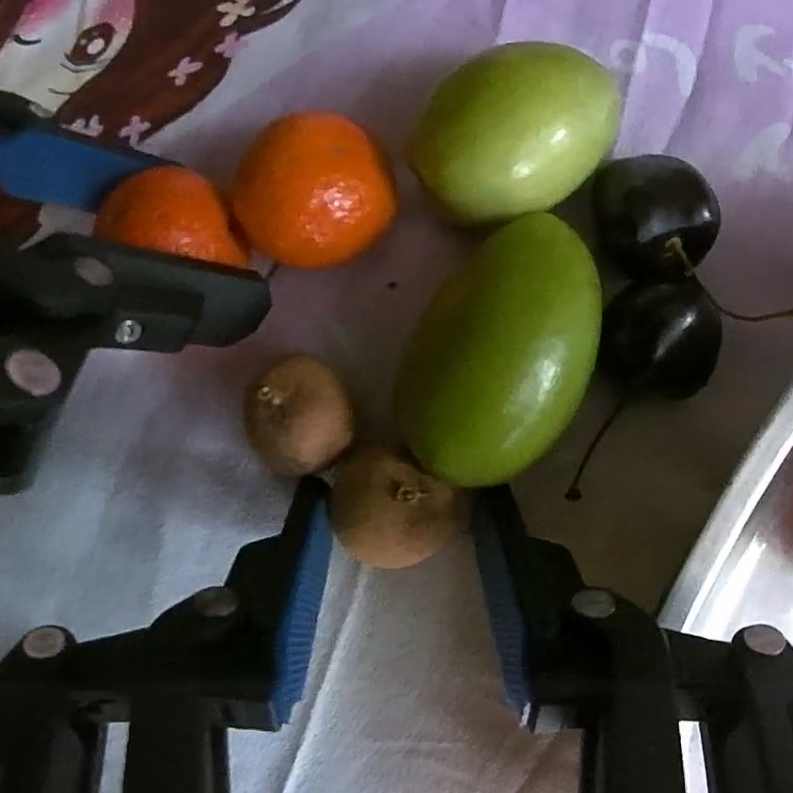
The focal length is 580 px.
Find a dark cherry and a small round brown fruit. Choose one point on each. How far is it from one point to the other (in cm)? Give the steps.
Dark cherry: at (649, 198), depth ≈ 11.1 cm
Small round brown fruit: at (393, 513), depth ≈ 10.7 cm
Offset in the image plane ≈ 8.2 cm
Depth offset = 11.1 - 10.7 = 0.4 cm
Total distance = √(offset in the image plane² + depth offset²) = √(8.2² + 0.4²) = 8.2 cm
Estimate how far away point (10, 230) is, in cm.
15.8
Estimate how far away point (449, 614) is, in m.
0.118
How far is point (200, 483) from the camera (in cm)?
13.2
